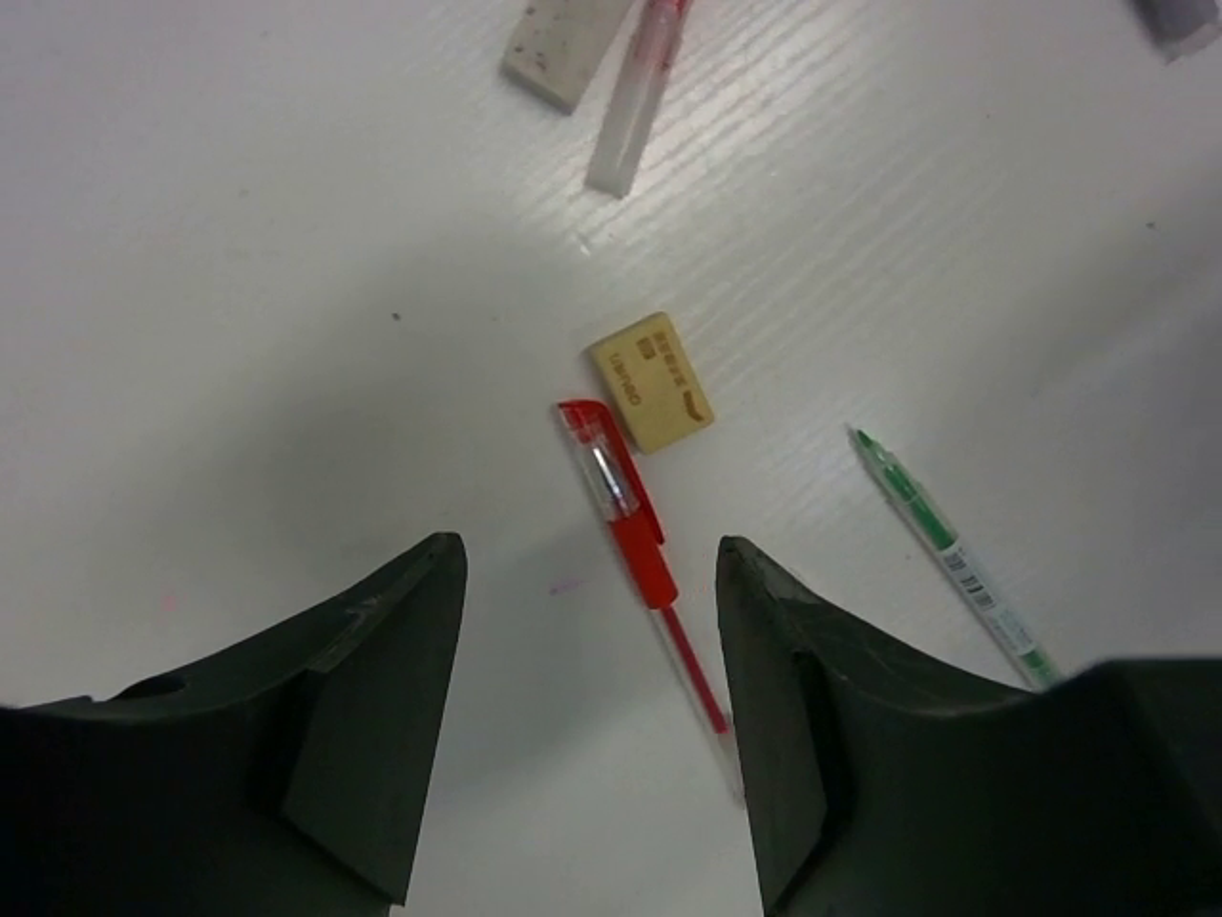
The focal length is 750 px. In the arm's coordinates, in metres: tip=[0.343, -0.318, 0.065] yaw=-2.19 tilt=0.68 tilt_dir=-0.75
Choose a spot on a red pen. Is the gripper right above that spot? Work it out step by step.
Red pen: pixel (600, 447)
Where the gripper would land: (571, 479)
Gap right in the image ≈ 0.008 m
Gap up in the image ≈ 0.009 m
Image right, in the arm's axes = (cos(yaw), sin(yaw)) = (cos(-2.19), sin(-2.19)) = (-0.580, -0.814)
Image up, in the arm's axes = (-sin(yaw), cos(yaw)) = (0.814, -0.580)
Move = gap right × image right + gap up × image up = 0.008 × (-0.580, -0.814) + 0.009 × (0.814, -0.580) = (0.003, -0.012) m
Target = tip + move = (0.343, -0.318) + (0.003, -0.012) = (0.346, -0.330) m
Length of the move = √(0.003² + (-0.012)²) = 0.012 m
Lined up (within 0.02 m)? 0.012 < 0.02, so yes
